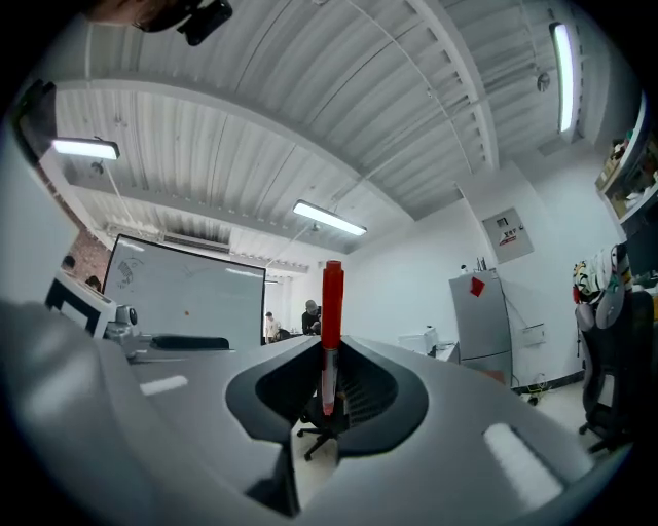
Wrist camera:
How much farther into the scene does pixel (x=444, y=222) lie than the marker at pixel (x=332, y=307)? 1.87 metres behind.
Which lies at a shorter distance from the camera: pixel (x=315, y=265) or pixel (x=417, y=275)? That would be pixel (x=417, y=275).
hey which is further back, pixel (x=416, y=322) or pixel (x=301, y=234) That would be pixel (x=301, y=234).
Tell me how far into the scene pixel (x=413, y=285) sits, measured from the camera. It's about 2.21 metres away.
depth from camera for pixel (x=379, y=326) About 2.53 metres from the camera.
